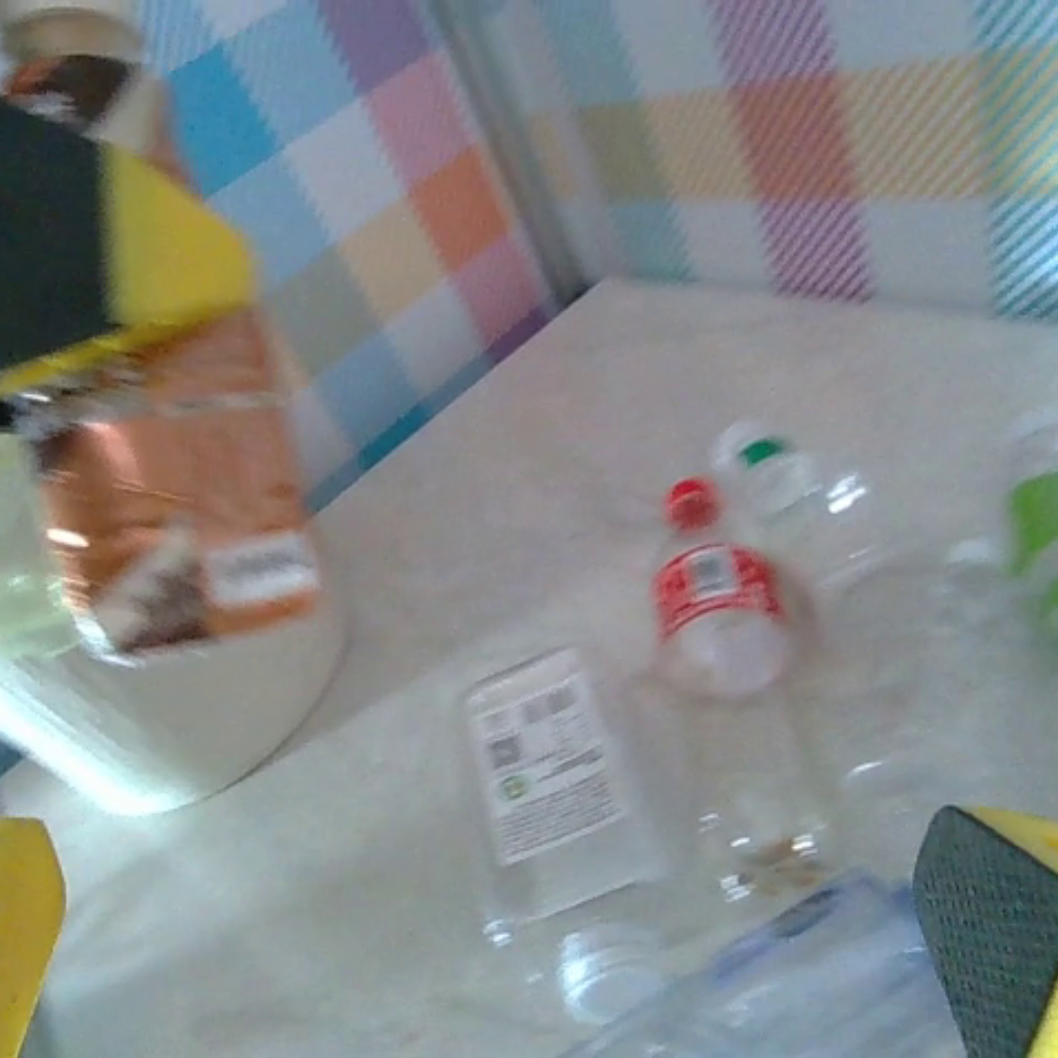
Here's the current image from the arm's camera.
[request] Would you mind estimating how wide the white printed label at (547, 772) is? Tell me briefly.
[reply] The white printed label at (547, 772): about 5.7 cm.
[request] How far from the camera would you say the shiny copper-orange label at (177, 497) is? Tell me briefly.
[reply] Around 19.2 cm.
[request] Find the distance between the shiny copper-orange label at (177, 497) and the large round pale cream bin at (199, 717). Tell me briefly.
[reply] Close to 34.1 cm.
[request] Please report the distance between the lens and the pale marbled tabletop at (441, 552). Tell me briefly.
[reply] Estimated at 63.6 cm.
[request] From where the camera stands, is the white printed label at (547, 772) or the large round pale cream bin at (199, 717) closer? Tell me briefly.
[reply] The white printed label is closer to the camera.
